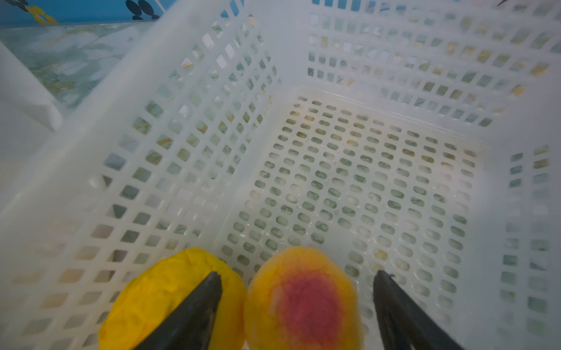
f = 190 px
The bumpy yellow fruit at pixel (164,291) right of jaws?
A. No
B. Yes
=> A
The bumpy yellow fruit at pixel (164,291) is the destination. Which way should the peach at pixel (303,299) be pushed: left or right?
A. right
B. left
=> B
